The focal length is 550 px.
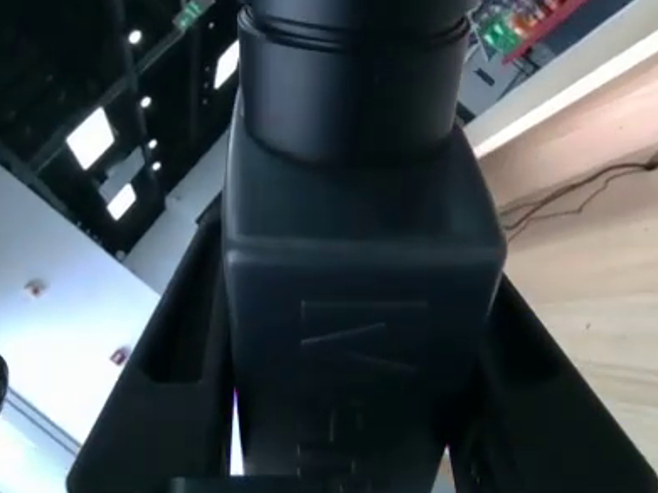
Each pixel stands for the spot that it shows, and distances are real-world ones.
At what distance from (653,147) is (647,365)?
1.418 ft

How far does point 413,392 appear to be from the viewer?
0.08 meters

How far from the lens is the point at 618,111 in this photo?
2.752 feet

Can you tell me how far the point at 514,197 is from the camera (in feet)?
3.90

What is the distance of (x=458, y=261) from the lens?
0.07 metres

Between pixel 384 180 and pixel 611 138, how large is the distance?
0.93 metres

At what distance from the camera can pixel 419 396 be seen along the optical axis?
0.09 meters

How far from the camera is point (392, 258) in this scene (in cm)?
6.8

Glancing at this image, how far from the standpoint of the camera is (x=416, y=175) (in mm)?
75

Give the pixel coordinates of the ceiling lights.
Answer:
(96,142)

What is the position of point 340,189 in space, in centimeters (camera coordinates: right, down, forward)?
(0.1, -0.8, 7.2)

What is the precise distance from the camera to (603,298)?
68.3 cm

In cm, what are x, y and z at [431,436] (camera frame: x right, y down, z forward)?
(1.7, 3.1, 9.2)
